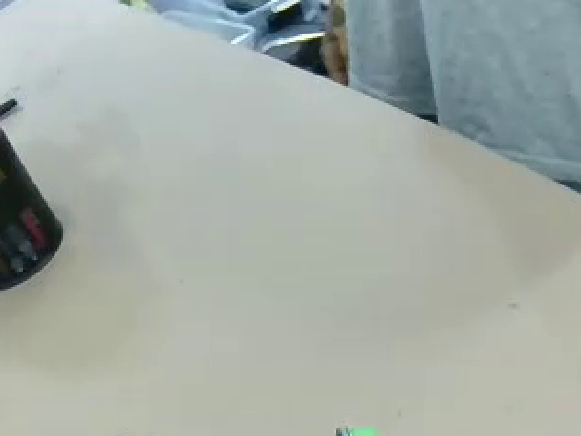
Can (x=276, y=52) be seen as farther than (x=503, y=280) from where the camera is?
Yes

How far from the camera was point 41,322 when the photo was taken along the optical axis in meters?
0.422

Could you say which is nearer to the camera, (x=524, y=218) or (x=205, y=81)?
(x=524, y=218)

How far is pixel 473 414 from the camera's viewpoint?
1.010 feet

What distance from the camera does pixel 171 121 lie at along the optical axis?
1.841 feet

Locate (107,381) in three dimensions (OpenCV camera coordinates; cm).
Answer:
(-10.3, 9.1, 37.3)

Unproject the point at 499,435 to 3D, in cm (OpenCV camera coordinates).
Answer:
(9.7, 9.6, 29.6)

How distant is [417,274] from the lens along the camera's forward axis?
0.380 meters

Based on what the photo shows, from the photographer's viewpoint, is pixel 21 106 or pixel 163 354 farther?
pixel 21 106

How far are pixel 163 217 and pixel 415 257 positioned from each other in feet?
0.586

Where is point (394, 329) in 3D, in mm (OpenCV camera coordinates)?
(54, 57, 354)

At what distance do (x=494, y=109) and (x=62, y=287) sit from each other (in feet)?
1.141

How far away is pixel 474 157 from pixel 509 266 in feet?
0.322

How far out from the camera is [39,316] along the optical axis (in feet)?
1.398

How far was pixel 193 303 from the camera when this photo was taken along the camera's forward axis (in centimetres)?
40.3

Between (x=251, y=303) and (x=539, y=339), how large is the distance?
161mm

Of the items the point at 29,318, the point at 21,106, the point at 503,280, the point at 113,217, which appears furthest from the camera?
the point at 21,106

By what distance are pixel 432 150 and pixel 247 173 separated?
0.128 metres

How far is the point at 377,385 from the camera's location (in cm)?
33.1

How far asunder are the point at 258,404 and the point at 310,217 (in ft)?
0.449

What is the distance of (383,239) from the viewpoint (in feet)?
1.327

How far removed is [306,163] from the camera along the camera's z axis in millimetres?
476

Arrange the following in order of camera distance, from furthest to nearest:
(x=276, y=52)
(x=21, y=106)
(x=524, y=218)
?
(x=276, y=52)
(x=21, y=106)
(x=524, y=218)
